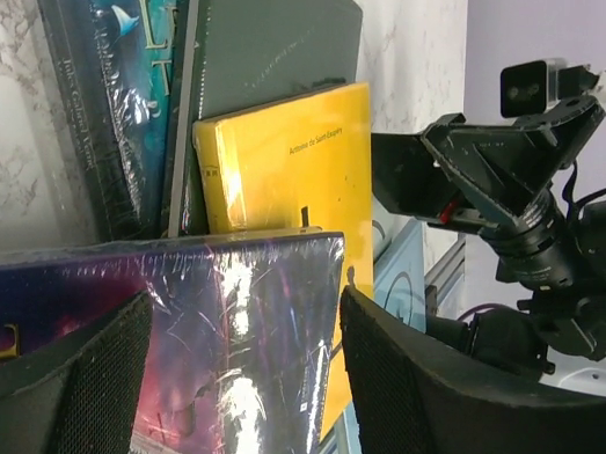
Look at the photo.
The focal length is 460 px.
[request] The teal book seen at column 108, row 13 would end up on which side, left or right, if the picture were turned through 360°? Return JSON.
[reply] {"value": "left"}
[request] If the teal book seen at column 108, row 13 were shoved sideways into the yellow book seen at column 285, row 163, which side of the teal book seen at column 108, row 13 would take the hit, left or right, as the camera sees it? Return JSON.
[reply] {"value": "right"}
